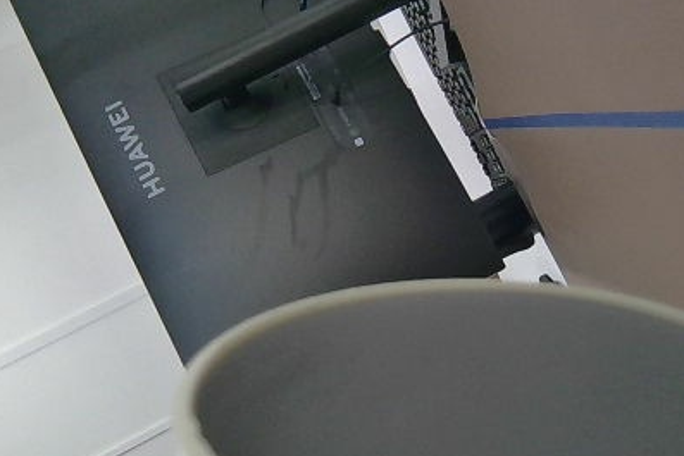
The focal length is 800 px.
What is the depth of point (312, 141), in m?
0.786
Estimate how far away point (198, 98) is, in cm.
72.0
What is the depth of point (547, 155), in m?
0.620
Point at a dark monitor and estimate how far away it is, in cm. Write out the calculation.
Position in the image: (248, 162)
Opposite edges: (99, 185), (387, 49)
Size in the image = sqrt((387 - 99)^2 + (185 - 49)^2) = 318 px
Physical size ≈ 31.6 cm
Depth = focal length * physical size / size in the image = 800 * 31.6 / 318 = 79.5 cm
